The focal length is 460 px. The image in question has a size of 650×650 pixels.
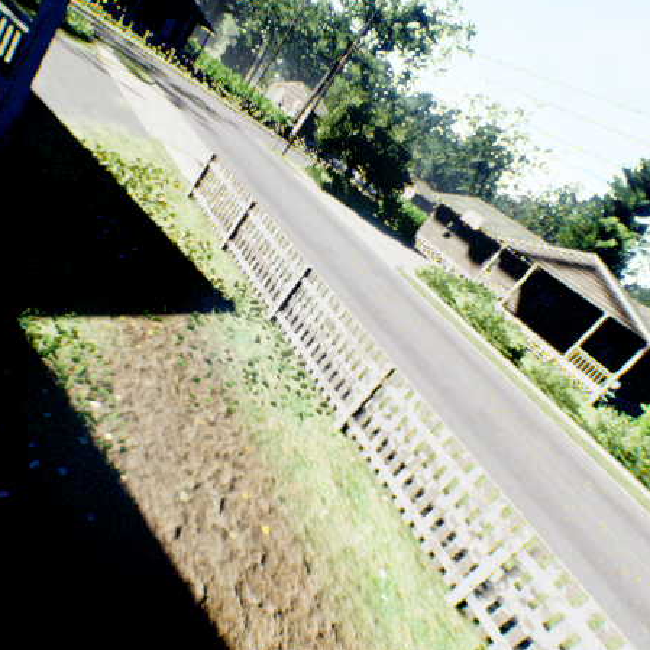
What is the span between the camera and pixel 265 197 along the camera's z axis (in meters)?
17.4

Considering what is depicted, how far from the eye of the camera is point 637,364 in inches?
1171

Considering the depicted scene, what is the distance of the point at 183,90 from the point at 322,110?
39167mm

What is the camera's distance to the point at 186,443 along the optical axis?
485cm

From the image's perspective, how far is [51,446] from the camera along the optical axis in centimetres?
384

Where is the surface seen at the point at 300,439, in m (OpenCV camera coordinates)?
(-0.34, 1.48, 6.25)

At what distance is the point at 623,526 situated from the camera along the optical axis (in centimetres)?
1237

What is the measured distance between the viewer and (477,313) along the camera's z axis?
73.8ft

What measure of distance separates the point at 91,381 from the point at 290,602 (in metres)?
2.75

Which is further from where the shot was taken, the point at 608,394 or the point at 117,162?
the point at 608,394

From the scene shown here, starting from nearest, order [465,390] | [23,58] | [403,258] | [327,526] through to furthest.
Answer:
[327,526] → [23,58] → [465,390] → [403,258]

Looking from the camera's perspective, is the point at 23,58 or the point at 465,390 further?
the point at 465,390

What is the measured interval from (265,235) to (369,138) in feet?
81.8

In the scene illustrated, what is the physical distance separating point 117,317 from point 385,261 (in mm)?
18692

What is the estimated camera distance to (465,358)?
658 inches

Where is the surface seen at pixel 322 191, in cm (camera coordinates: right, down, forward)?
(-25, -913, 3084)

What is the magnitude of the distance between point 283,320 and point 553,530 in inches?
255

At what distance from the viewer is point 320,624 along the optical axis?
14.0 ft

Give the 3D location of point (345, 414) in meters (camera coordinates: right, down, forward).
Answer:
(0.28, 1.29, 7.00)

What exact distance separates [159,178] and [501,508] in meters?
10.1

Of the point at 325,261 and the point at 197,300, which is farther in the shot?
the point at 325,261

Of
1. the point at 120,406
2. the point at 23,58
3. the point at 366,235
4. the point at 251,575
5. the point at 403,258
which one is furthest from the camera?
the point at 403,258

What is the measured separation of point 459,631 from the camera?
5.36 m
